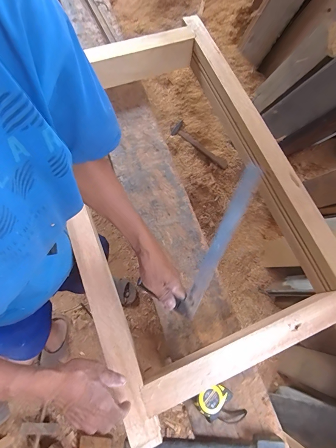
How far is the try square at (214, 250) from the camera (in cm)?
53.4
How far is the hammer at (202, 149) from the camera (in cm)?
119.8
